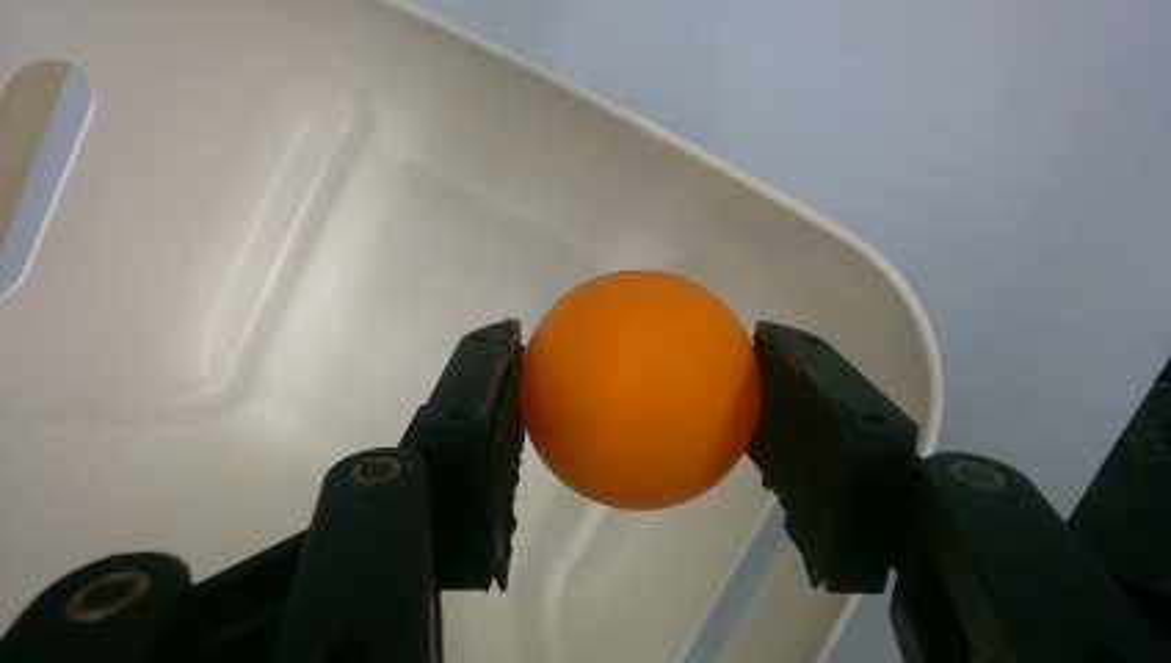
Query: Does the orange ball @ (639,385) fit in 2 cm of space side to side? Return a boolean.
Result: False
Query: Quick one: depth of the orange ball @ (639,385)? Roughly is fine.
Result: 8 cm.
